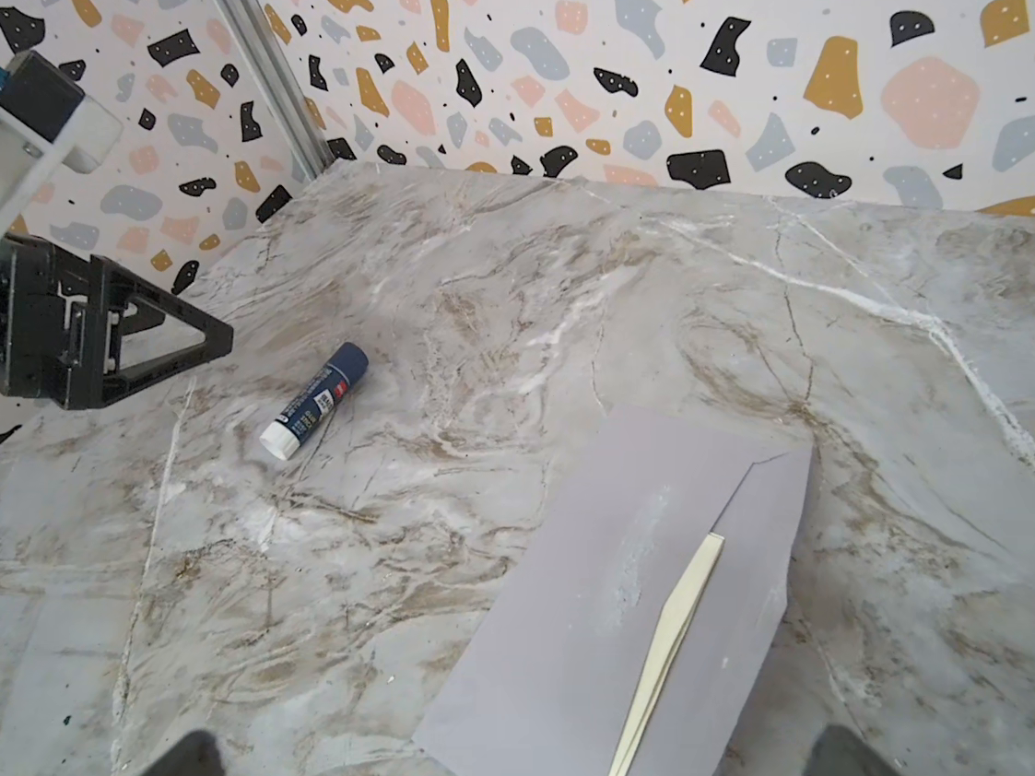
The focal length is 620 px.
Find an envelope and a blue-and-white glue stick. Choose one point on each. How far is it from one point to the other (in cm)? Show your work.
Envelope: at (522, 724), depth ≈ 29.0 cm
Blue-and-white glue stick: at (343, 368), depth ≈ 48.0 cm
Gap across the image ≈ 21.5 cm
Depth gap = 48.0 - 29.0 = 19.0 cm
Distance = √(gap across the image² + depth gap²) = √(21.5² + 19.0²) = 28.7 cm
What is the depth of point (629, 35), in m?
0.512
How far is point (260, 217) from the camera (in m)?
0.820
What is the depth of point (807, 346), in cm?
39.1
